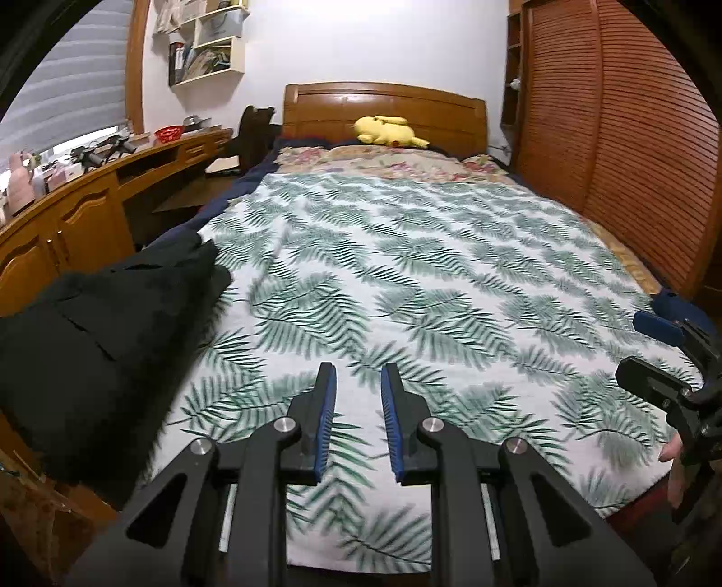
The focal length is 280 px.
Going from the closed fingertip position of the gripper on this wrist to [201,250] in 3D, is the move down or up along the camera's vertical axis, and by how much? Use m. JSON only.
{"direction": "up", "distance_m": 0.099}

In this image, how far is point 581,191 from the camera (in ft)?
2.939

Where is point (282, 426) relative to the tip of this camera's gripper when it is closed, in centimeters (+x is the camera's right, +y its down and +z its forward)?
(-2.3, 0.4, -5.4)

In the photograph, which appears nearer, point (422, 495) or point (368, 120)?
point (422, 495)

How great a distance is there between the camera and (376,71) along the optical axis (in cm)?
145.8

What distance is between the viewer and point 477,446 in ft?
0.236

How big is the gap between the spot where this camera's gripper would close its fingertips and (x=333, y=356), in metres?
0.190

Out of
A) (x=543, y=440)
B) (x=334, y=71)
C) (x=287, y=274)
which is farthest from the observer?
(x=334, y=71)

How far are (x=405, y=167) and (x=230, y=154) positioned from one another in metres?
1.172

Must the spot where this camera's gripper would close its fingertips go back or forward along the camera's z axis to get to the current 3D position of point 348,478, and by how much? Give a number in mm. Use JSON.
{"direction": "forward", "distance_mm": 55}

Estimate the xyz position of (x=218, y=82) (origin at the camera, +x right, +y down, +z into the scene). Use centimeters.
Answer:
(-105.9, -164.7, 140.9)

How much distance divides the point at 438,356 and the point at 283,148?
1.590m

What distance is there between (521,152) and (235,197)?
167.0cm

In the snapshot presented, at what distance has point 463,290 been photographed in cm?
45.2

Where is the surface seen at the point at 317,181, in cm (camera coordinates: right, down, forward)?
(-15.5, -44.9, 97.5)

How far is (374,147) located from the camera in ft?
4.863

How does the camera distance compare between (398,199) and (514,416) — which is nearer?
(514,416)

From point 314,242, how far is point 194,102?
2097 mm

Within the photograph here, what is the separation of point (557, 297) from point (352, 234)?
45.2cm

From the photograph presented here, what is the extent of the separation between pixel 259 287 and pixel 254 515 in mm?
403

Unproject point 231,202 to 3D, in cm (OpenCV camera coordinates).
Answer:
(-41.0, -31.7, 78.8)

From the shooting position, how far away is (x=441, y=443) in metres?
0.070

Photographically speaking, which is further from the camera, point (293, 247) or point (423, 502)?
point (293, 247)

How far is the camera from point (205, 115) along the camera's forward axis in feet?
5.133

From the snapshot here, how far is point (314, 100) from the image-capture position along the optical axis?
153.4 centimetres

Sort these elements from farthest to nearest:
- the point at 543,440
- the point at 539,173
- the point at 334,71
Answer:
the point at 334,71
the point at 539,173
the point at 543,440

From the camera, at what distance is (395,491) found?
0.590ft
